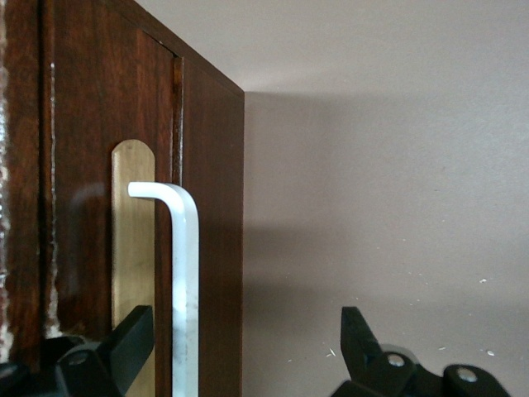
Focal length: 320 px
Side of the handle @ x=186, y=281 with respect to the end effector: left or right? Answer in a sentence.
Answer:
Relative to my fingers, the handle @ x=186, y=281 is on my left.
